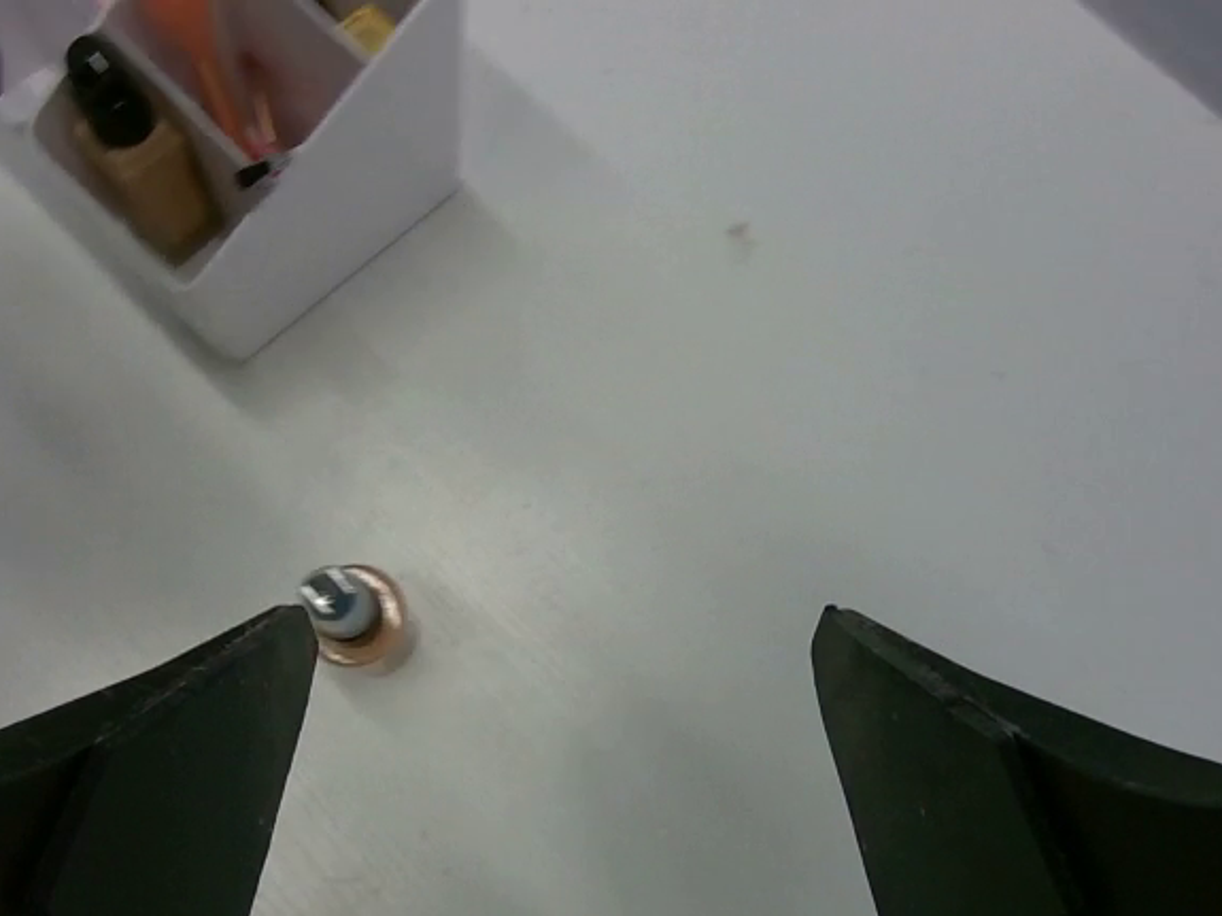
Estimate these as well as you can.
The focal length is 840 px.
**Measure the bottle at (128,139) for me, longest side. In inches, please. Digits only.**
3.5

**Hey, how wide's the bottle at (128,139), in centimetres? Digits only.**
3.2

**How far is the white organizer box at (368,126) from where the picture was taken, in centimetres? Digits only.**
30.0

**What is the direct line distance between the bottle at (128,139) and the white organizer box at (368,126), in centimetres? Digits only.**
9.0

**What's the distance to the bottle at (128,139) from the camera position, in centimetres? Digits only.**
30.5

